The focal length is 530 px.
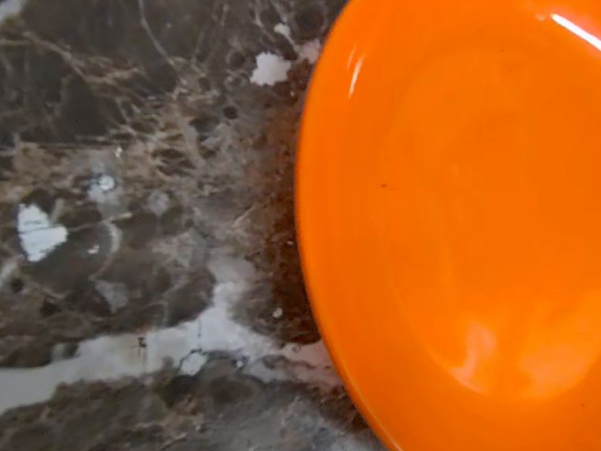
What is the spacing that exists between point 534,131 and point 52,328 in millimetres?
136

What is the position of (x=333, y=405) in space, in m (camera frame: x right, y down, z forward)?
(0.009, 0.042, 0.128)

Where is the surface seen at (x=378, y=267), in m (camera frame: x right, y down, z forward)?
(0.020, 0.010, 0.133)

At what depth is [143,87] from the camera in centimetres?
12.4

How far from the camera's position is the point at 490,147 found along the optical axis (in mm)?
149

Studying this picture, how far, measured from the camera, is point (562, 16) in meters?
0.16

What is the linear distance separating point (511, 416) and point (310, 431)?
0.06 meters

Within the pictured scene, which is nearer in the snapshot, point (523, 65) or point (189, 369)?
point (189, 369)

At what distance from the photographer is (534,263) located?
14.9cm

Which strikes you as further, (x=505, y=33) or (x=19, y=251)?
(x=505, y=33)

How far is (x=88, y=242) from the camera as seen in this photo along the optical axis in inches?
4.54

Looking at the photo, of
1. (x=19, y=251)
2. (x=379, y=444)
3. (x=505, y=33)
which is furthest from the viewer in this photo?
(x=505, y=33)

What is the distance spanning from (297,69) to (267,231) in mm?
40

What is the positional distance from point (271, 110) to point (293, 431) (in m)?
0.07

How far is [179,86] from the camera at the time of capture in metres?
0.13

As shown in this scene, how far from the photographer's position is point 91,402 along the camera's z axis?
11.1 centimetres

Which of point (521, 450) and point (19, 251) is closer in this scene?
point (19, 251)

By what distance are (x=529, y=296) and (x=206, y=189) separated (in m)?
0.10

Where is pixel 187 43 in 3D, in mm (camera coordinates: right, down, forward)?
(-25, -39, 129)

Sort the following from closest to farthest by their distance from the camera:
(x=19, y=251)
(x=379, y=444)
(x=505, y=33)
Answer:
(x=19, y=251) → (x=379, y=444) → (x=505, y=33)

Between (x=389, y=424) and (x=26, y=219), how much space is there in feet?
0.28

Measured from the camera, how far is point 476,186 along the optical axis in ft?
0.48

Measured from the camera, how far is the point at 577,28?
0.519 feet
